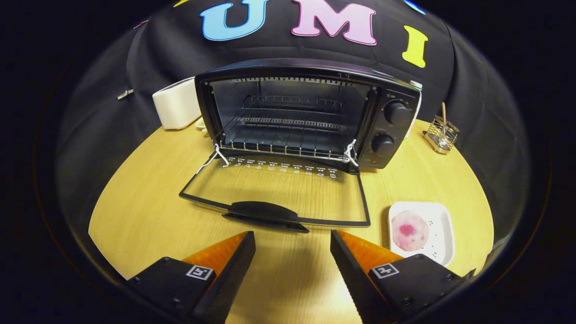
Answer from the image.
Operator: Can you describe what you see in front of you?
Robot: A toaster oven with its door open sits on a light wooden table, with my two gripper fingers reaching in from the bottom of the view. To the right is a white tray holding something round and pinkish, with a small metal wire holder further back, and a white object stands to the left of the oven. Behind the table is dark fabric with large colourful letters on it.
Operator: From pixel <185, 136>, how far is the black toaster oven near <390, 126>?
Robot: 49.3cm or so.
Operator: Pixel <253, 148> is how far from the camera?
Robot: Depth: 27.1cm.
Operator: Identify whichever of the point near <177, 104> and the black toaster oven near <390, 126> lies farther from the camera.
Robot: Looks like the point near <177, 104>.
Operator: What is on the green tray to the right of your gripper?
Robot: The tray is white; it holds something round and pinkish.
